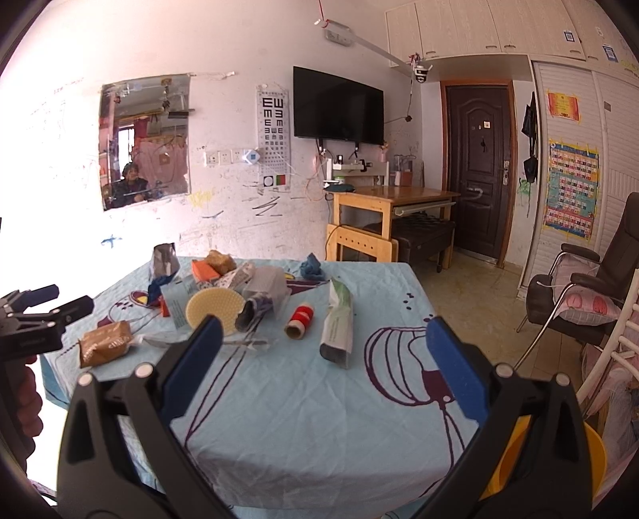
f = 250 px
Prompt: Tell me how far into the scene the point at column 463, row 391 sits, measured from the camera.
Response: I'd say 67 millimetres.

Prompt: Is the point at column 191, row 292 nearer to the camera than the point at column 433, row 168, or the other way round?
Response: The point at column 191, row 292 is nearer.

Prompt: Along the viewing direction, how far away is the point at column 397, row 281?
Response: Around 392 millimetres.

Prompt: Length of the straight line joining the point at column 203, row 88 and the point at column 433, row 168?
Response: Close to 2460 millimetres.

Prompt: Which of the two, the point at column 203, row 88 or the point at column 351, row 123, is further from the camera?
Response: The point at column 351, row 123 is more distant.

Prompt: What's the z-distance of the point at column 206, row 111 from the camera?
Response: Maybe 1183 millimetres.

